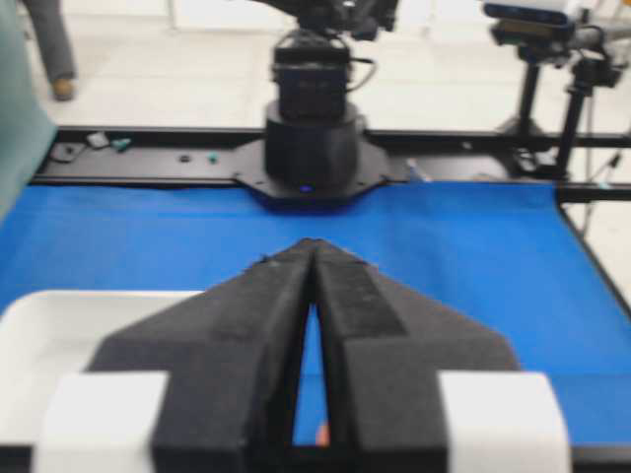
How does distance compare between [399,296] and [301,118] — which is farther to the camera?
[301,118]

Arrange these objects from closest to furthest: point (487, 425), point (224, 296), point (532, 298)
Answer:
point (487, 425), point (224, 296), point (532, 298)

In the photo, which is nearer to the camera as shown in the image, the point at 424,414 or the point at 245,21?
the point at 424,414

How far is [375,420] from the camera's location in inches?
2.82

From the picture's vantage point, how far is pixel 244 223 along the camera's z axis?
2.321ft

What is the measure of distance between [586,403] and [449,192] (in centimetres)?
34.8

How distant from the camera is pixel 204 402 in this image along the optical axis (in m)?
0.07

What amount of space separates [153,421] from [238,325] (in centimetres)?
2.3

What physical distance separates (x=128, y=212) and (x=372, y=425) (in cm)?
69.1

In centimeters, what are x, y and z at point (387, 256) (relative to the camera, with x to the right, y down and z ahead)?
(8.7, 2.5, 65.4)

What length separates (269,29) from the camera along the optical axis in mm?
4530

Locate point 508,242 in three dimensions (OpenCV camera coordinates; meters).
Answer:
(0.222, 0.011, 0.682)

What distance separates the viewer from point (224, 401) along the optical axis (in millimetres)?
73

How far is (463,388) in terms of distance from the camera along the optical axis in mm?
74

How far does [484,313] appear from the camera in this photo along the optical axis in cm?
57.6

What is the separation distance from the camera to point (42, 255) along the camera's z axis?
0.65m

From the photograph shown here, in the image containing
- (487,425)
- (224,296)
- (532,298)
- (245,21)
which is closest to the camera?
(487,425)

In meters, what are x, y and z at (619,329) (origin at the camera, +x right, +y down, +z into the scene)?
(0.283, 0.087, 0.561)

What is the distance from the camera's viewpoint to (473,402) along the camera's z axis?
0.07 m

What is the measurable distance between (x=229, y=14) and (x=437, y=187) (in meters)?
4.01

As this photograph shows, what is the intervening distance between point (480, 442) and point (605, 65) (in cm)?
77.3

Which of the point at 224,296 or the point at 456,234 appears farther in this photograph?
the point at 456,234

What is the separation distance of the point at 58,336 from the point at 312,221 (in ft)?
0.98
